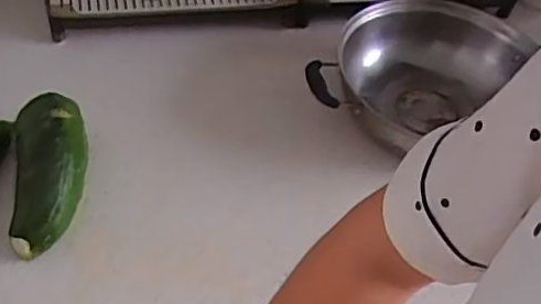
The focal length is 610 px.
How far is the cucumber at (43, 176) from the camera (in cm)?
63.8
